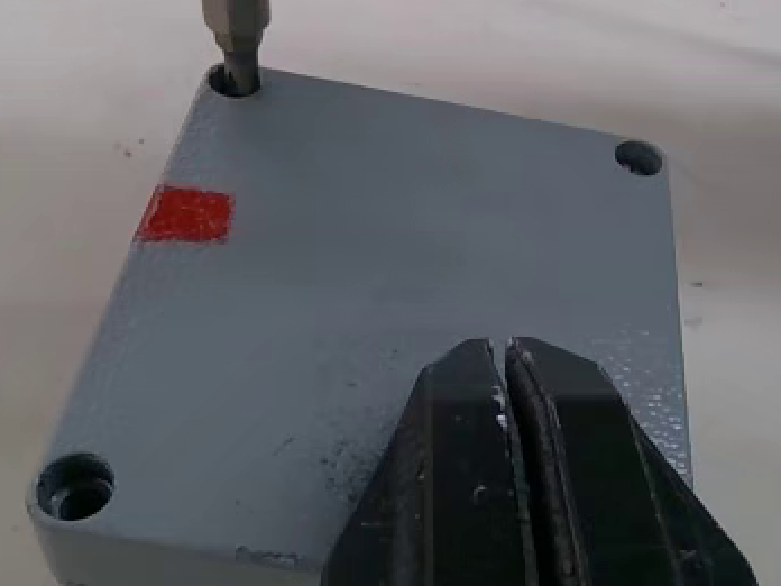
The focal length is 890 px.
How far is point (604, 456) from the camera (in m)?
0.072
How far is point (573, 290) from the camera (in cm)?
11.2
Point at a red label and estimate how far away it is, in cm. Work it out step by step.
Position in the image: (182, 214)
Edge pixels: (144, 214), (230, 214)
Size in the image = 230 - 144 = 86 px
Actual size ~ 1.1 cm
Distance = focal length * actual size / size in the image = 890 * 1.1 / 86 = 11.4 cm
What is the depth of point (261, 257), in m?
0.113
